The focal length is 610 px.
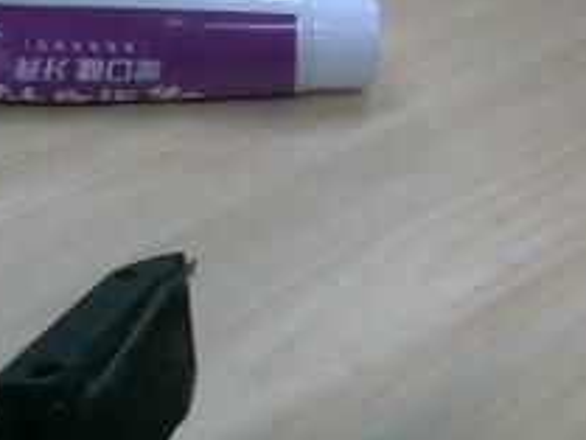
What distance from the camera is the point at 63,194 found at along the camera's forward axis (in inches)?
6.32

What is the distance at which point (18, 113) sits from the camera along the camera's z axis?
0.578ft

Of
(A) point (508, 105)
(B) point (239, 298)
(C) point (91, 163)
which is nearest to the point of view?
(B) point (239, 298)

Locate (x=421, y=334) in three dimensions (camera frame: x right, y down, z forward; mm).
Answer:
(30, 27, 140)

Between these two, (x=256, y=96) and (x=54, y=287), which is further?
(x=256, y=96)

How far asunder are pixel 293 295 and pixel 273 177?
0.119 ft

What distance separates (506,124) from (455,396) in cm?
9.0

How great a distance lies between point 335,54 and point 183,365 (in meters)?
0.104

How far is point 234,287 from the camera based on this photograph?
0.479 feet

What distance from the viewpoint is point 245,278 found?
148mm

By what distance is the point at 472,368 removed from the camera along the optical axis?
5.32 inches

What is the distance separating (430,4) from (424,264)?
11.0 centimetres

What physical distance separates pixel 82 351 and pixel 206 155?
105 millimetres

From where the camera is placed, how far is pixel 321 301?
14.5cm

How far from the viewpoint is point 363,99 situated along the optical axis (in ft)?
0.608

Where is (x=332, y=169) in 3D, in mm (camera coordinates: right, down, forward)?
(11, -14, 168)

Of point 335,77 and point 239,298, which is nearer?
point 239,298

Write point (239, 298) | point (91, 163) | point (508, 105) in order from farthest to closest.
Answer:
point (508, 105)
point (91, 163)
point (239, 298)

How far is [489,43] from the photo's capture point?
20.5 centimetres

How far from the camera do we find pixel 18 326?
139 mm

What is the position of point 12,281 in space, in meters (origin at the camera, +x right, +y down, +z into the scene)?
(-0.062, 0.014, 0.145)

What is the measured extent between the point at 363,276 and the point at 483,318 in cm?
3.1
